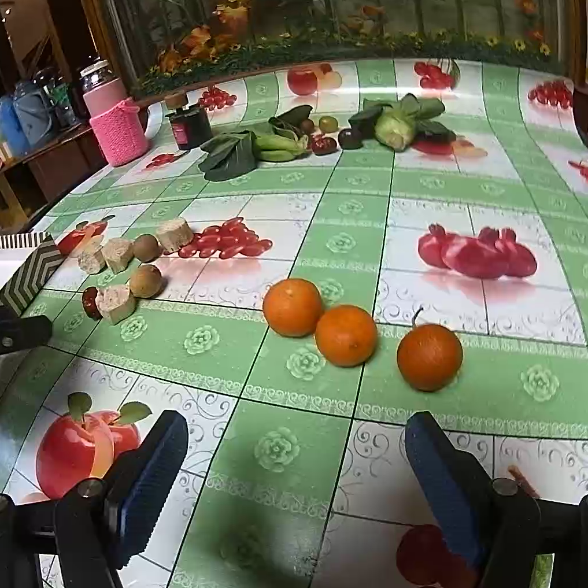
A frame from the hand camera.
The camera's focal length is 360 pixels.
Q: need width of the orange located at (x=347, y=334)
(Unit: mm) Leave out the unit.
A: 30
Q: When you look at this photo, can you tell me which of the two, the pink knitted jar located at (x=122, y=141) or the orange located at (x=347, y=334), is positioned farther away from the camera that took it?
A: pink knitted jar
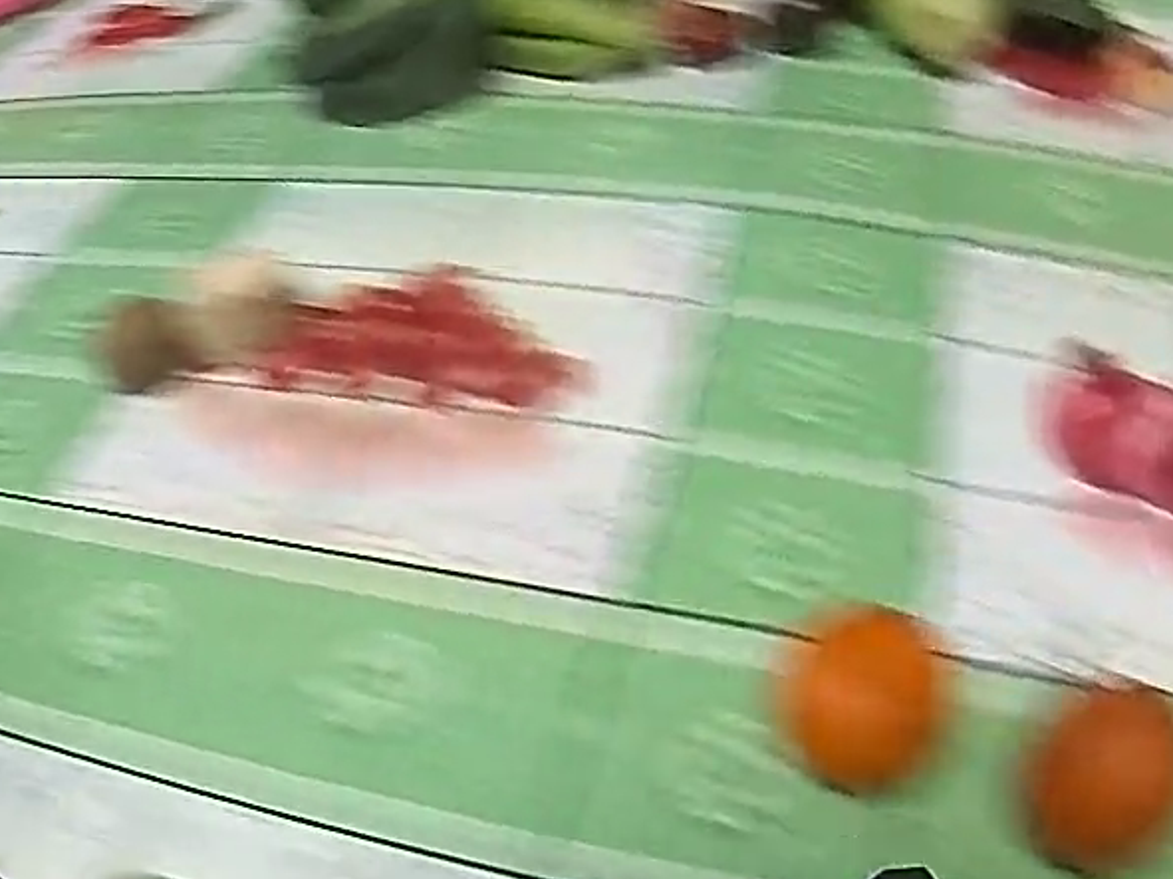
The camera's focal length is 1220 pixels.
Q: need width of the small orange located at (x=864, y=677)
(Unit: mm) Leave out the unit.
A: 29
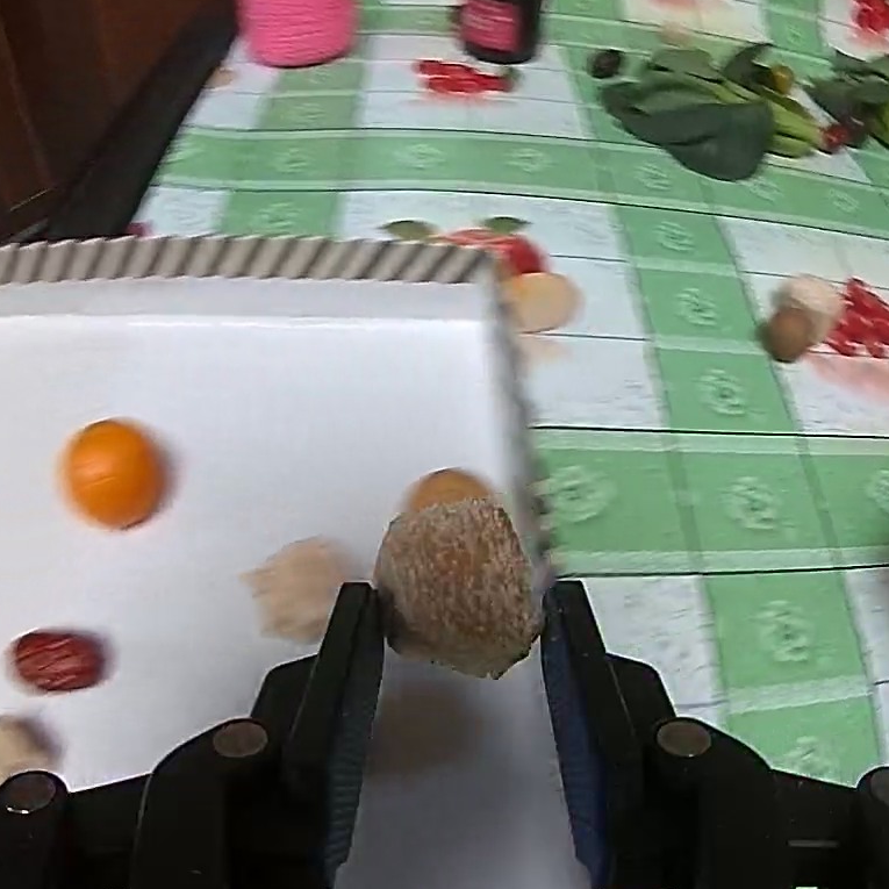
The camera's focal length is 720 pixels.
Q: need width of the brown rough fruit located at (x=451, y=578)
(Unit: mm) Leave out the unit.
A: 24
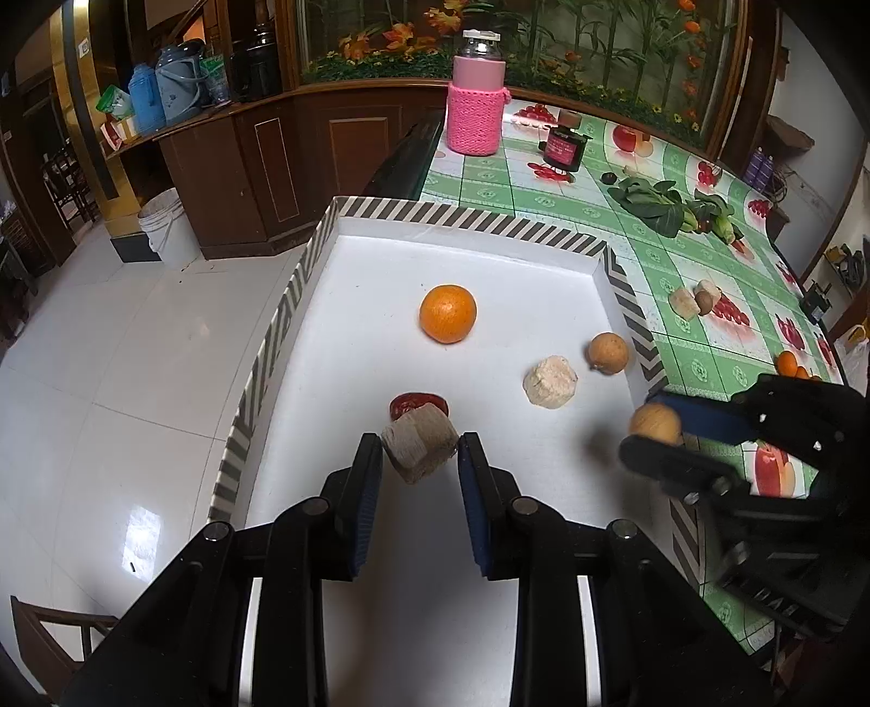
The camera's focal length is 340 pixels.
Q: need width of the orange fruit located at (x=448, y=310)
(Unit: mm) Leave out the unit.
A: 32
